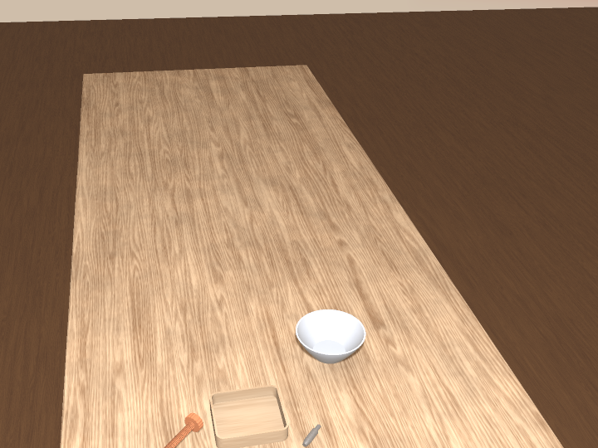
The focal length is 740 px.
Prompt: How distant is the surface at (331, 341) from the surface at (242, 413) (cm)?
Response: 19.2

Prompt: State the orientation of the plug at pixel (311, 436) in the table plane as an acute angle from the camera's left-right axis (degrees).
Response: 59

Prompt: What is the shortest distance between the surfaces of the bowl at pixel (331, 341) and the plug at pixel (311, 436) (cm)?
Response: 10.2

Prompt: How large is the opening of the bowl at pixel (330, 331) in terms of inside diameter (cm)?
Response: 9.6

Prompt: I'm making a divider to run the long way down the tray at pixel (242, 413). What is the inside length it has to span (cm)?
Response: 8.7

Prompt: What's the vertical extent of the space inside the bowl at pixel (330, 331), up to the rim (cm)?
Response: 3.7

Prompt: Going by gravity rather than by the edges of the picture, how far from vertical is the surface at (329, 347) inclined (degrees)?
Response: 90

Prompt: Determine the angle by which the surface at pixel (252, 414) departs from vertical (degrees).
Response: 90

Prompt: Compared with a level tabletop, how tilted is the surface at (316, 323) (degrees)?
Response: 57

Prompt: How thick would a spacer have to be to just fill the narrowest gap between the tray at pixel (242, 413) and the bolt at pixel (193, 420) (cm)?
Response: 1.2

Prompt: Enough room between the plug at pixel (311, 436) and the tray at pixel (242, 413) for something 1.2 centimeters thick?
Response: Yes.

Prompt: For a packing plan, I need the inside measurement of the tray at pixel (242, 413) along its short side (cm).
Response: 7.6

